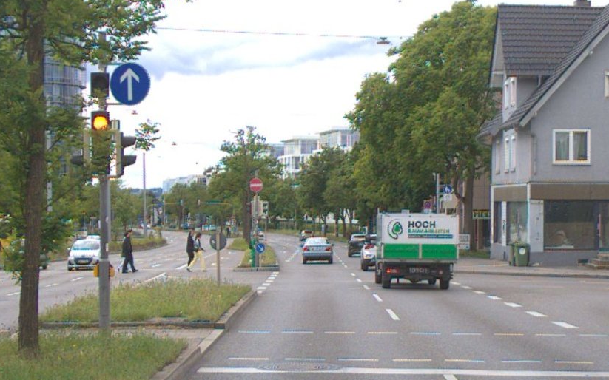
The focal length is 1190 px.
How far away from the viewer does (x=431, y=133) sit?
68158 millimetres

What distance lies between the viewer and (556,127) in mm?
53156

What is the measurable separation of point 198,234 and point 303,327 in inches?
1280

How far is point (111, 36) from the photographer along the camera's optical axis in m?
12.8

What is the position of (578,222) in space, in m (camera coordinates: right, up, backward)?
(13.80, -1.59, -59.81)

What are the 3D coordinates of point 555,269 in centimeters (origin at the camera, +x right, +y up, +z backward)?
(1014, -307, -4792)

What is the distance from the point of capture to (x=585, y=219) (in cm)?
5974

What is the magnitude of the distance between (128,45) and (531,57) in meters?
45.8

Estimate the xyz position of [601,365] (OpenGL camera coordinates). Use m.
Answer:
(3.73, -2.11, -14.83)

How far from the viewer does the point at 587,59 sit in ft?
174

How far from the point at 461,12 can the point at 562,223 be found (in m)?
15.1

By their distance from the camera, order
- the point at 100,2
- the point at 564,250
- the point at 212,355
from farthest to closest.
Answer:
the point at 564,250 > the point at 212,355 > the point at 100,2

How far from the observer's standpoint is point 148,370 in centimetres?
1192

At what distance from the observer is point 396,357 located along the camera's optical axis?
15.6 m

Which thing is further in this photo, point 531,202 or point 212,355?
point 531,202

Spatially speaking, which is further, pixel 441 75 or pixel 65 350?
pixel 441 75

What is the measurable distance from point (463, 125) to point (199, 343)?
2061 inches

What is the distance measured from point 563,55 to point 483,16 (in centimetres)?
1599

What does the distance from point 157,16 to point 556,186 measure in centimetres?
4094

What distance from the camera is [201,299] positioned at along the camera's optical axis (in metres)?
20.6

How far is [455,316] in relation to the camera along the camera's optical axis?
23.0 m

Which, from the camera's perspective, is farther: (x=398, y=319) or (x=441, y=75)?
(x=441, y=75)

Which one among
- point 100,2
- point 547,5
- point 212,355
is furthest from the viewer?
point 547,5
